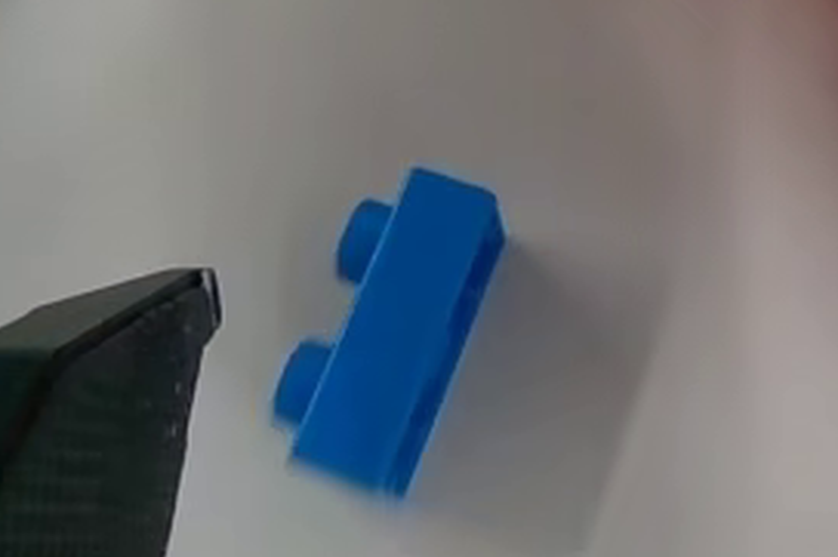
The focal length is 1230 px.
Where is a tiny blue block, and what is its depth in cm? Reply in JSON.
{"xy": [395, 327], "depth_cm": 12.5}
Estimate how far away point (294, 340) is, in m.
0.134
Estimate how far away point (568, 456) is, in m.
0.130
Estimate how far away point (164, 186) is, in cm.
14.1
